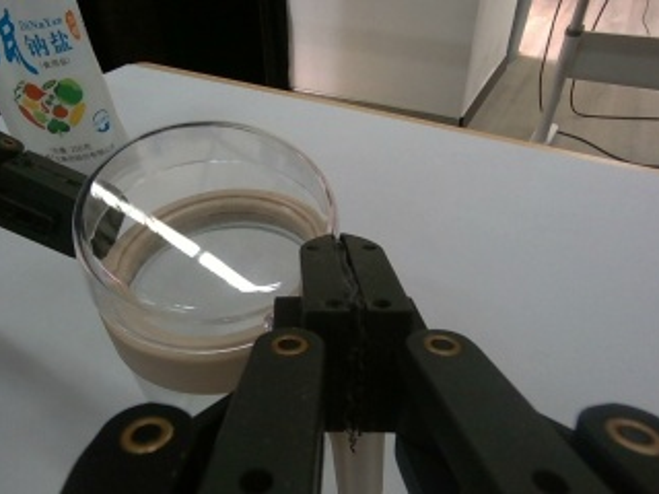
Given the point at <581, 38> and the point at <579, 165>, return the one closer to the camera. the point at <579, 165>
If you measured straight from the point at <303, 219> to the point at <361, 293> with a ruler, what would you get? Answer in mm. around 65 millimeters
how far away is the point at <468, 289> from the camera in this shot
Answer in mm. around 263 millimeters
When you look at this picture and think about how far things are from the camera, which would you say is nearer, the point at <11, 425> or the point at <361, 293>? the point at <361, 293>
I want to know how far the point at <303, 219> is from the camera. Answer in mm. around 146 millimeters
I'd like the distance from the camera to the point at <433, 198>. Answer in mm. around 332 millimeters
